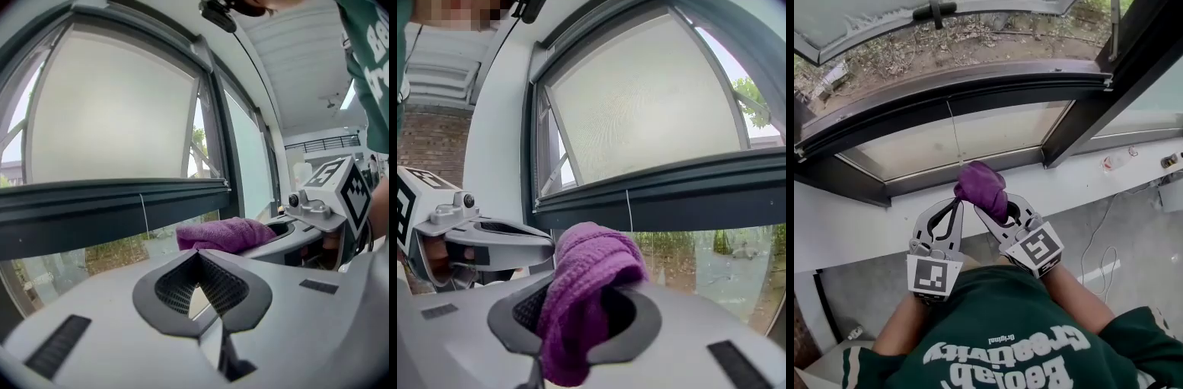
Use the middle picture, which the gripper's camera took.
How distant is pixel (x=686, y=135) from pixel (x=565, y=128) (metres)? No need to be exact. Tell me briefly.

The real-world distance between pixel (x=565, y=128) and pixel (x=686, y=135) is approximately 0.60 metres.

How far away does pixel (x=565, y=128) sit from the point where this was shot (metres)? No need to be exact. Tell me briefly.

Measured from the camera, pixel (x=565, y=128) is 0.69 metres away.

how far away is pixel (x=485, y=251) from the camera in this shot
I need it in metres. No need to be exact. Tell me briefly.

The depth of pixel (x=485, y=251) is 0.07 metres.

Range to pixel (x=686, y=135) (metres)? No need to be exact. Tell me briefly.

Pixel (x=686, y=135) is at a depth of 0.39 metres.

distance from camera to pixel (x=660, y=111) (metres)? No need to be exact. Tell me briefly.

From the viewpoint of this photo, pixel (x=660, y=111) is 0.42 metres away.

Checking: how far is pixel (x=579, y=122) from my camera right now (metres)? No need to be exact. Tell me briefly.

Along the camera's viewing axis, pixel (x=579, y=122) is 0.63 metres out.

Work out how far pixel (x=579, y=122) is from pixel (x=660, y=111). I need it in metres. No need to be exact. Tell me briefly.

The direct distance between pixel (x=579, y=122) and pixel (x=660, y=111) works out to 0.39 metres.

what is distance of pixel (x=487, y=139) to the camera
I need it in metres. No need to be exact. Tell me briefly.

The camera sees pixel (x=487, y=139) at a depth of 0.42 metres.

